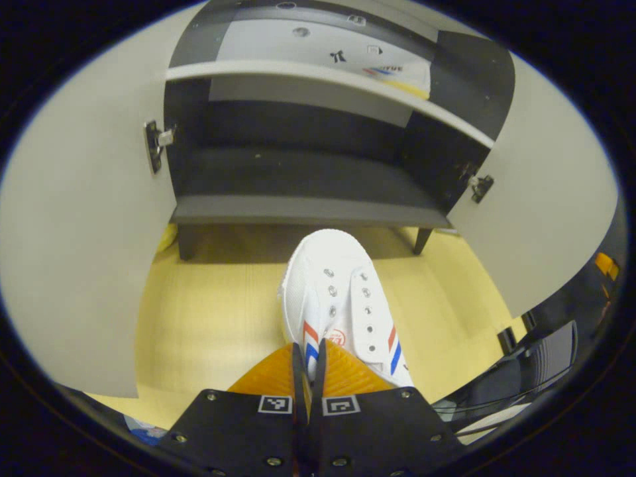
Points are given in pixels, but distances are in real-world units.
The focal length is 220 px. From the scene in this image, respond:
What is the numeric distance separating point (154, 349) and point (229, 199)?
212 mm

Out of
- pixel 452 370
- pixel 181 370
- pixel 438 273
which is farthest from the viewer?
pixel 438 273

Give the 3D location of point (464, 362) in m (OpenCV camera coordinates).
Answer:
(0.221, 0.206, 0.203)

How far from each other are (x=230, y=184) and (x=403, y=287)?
27.9cm

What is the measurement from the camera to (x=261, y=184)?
0.23m

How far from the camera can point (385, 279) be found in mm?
290

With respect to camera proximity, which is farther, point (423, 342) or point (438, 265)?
point (438, 265)

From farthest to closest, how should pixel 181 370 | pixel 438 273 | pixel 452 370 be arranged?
pixel 438 273
pixel 452 370
pixel 181 370

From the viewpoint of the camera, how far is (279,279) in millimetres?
256

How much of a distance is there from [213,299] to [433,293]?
0.31 m

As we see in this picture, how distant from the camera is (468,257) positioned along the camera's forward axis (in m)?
0.38

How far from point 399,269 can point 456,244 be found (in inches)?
8.03

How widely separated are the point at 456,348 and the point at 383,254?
0.698 ft

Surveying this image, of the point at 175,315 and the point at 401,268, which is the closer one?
the point at 175,315

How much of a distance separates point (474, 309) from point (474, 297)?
0.03 metres

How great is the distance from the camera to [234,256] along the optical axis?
0.26 m

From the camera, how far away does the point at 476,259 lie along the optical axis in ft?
1.25

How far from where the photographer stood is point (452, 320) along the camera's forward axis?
0.841 feet

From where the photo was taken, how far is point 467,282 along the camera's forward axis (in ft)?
1.06

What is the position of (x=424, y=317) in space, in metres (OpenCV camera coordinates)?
(0.154, 0.126, 0.255)

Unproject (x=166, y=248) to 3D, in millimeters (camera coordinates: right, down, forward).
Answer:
(-212, 16, 242)

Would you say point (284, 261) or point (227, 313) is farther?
point (284, 261)

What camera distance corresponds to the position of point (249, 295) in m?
0.23
